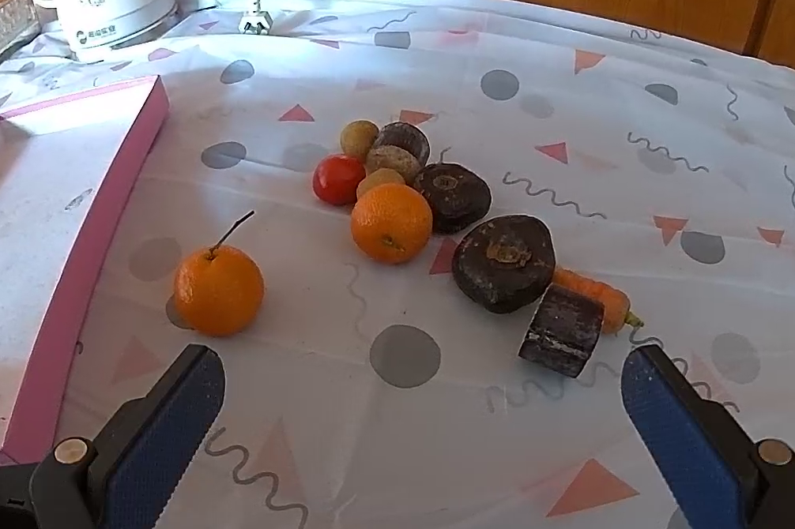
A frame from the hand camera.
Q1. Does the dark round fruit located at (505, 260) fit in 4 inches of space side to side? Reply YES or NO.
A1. YES

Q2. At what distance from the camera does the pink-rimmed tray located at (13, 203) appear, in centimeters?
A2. about 25.5 centimeters

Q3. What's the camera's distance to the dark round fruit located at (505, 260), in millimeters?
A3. about 216 millimeters

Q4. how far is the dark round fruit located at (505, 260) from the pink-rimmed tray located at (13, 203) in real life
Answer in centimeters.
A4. about 33.1 centimeters

